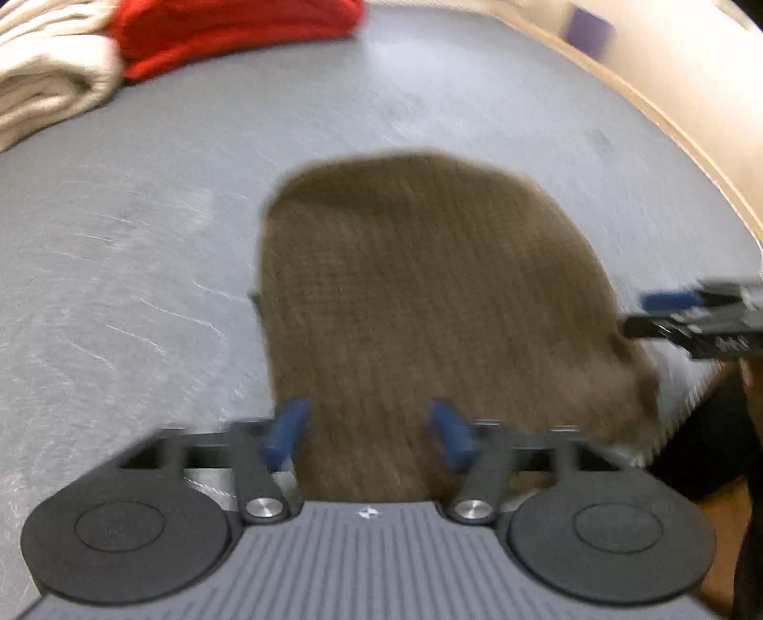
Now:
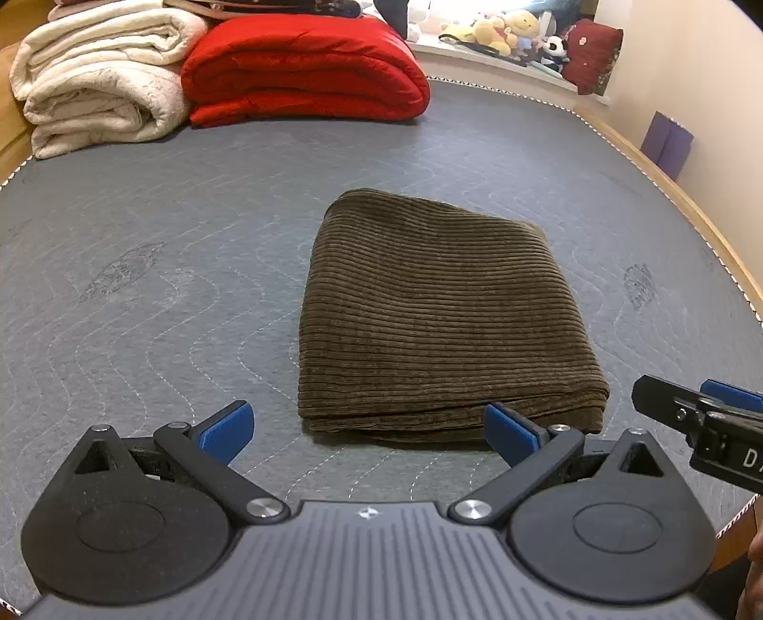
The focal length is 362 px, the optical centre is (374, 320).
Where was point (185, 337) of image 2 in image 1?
[237, 252]
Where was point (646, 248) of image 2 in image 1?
[597, 117]
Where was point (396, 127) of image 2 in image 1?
[343, 43]
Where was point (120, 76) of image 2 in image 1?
[47, 53]
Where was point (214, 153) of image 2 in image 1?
[169, 98]
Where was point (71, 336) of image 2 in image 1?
[87, 307]
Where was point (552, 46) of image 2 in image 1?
out of view
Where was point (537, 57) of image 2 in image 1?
out of view
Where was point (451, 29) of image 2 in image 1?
out of view
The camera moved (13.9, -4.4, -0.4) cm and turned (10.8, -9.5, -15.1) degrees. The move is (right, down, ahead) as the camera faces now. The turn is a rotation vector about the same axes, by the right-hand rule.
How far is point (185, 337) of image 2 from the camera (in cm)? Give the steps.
In image 1: (237, 252)
Lens distortion: too large to triangulate
Depth ≈ 34.4 cm
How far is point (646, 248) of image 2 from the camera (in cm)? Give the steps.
In image 1: (597, 117)
Lens distortion: too large to triangulate
Depth ≈ 57.7 cm
